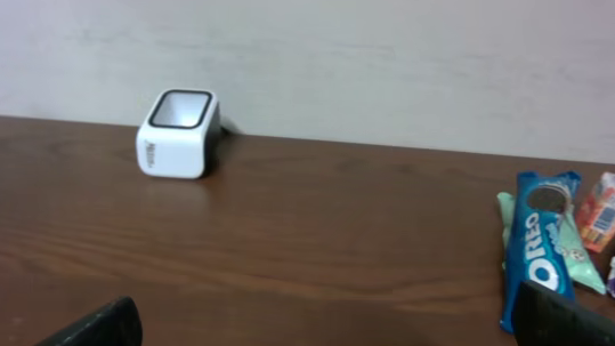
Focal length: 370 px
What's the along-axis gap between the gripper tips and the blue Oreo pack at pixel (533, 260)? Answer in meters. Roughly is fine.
For the fingertips to be even with the blue Oreo pack at pixel (533, 260), the arm must advance 0.19 meters.

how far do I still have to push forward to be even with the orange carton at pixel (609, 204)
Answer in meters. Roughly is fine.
Depth-wise, along the approach, the orange carton at pixel (609, 204) lies in front of the fingers by 0.27 meters.

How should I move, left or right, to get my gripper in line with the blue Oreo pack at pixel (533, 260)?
To reach the blue Oreo pack at pixel (533, 260), the hand has to go right.

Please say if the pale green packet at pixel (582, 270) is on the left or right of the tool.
The pale green packet at pixel (582, 270) is positioned to the gripper's right.

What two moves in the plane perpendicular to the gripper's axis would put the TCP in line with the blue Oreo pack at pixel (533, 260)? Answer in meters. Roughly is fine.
To center the blue Oreo pack at pixel (533, 260) on the tool axis, the gripper moves 0.19 meters right and 0.12 meters down.

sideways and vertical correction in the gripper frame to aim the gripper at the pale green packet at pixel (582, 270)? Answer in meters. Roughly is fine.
The in-plane displacement from the gripper axis to the pale green packet at pixel (582, 270) amounts to 0.25 meters right and 0.14 meters down.

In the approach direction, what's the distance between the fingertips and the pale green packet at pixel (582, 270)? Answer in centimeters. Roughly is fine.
To be level with the pale green packet at pixel (582, 270), the gripper must still advance 21 centimeters.

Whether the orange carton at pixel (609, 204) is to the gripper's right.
yes

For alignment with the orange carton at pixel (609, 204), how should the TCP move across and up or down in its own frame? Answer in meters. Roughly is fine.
The sideways and vertical offset from the gripper's axis to the orange carton at pixel (609, 204) is 0.30 meters right and 0.10 meters down.

